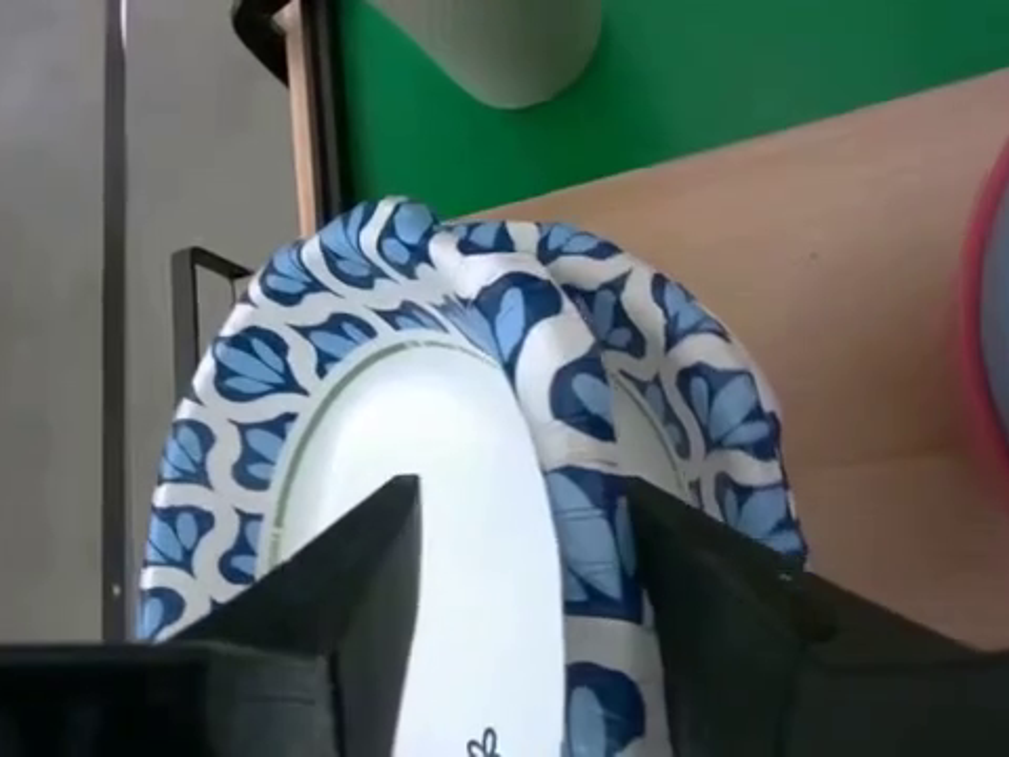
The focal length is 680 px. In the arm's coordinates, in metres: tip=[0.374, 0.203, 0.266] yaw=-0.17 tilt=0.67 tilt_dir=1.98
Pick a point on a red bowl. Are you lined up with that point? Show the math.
Red bowl: at (970, 318)
Going straight down, the gripper lands at: (637, 512)
Error right in the picture ≈ 0.080 m
Error up in the picture ≈ 0.039 m
Picture right, in the arm's axes = (cos(yaw), sin(yaw)) = (cos(-0.17), sin(-0.17)) = (0.986, -0.169)
Picture up, in the arm's axes = (-sin(yaw), cos(yaw)) = (0.169, 0.986)
Move = error right · picture right + error up · picture up = 0.080 · (0.986, -0.169) + 0.039 · (0.169, 0.986) = (0.085, 0.025) m
Target = tip + move = (0.374, 0.203) + (0.085, 0.025) = (0.459, 0.228) m
Distance to move = √(0.085² + 0.025²) = 0.089 m
Lined up (within 0.02 m)? 0.089 ≥ 0.02, so no
